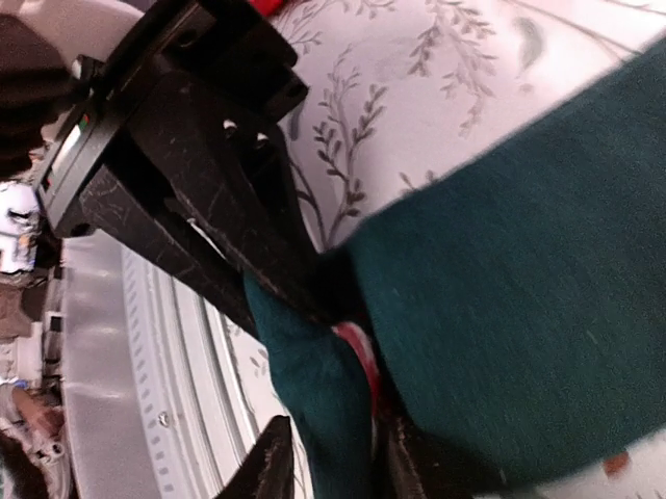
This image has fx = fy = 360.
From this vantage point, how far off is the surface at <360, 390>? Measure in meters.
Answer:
0.085m
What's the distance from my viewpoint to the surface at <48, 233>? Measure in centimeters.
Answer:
224.1cm
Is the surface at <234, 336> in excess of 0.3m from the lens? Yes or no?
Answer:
no
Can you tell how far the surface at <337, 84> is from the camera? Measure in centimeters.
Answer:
14.3cm
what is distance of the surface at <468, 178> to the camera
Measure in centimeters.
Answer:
9.3cm
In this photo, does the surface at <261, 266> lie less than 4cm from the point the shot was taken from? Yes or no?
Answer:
no
